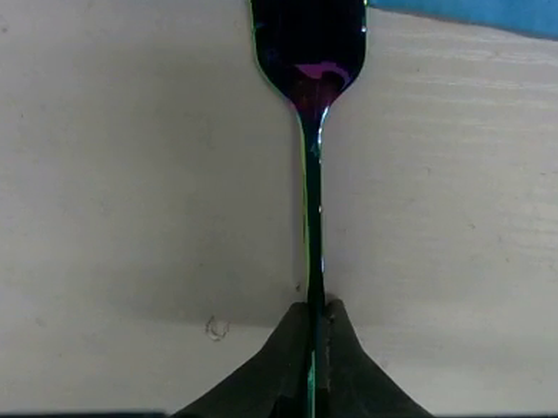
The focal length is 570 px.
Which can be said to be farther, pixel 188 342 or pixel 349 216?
pixel 188 342

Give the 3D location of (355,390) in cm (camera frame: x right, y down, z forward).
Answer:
(1.2, 2.8, 8.6)

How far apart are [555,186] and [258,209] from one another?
0.231 ft

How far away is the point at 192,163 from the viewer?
0.443 feet

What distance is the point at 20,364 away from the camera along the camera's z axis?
0.545ft

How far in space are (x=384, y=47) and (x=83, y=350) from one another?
0.114m

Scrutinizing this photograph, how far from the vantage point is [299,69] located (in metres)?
0.119

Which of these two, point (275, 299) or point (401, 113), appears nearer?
point (401, 113)

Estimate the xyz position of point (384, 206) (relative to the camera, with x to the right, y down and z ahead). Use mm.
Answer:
(25, 0, 134)

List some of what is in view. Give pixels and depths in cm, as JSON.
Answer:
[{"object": "iridescent fork", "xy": [304, 22], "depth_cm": 11.6}]

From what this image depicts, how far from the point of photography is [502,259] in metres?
0.136

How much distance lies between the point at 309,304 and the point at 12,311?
81 millimetres

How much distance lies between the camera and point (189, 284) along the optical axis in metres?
0.149

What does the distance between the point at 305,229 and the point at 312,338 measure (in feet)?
0.097

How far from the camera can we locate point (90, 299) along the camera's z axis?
0.506ft

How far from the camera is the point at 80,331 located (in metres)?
0.159

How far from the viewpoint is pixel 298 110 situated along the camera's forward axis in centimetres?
12.3
